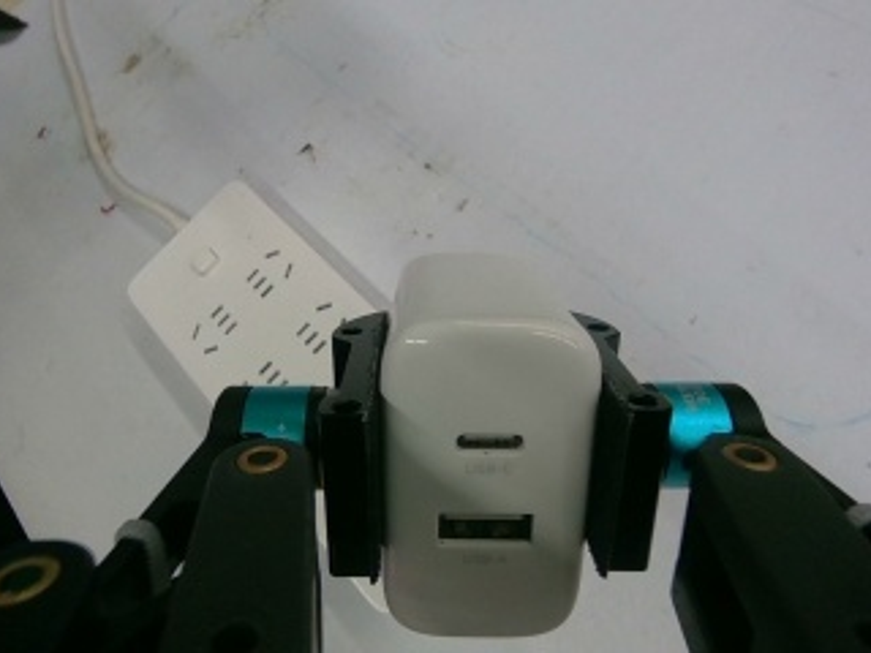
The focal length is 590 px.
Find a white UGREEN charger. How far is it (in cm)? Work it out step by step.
Position in the image: (491, 371)
Opposite edges: (387, 446), (589, 446)
Apparent span = 589 − 387 = 202 px
Actual span ≈ 2.8 cm
Distance = focal length × actual span / apparent span = 590 × 2.8 / 202 = 8.2 cm
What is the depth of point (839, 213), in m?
0.257
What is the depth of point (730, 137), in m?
0.280
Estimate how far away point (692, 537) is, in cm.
7.1
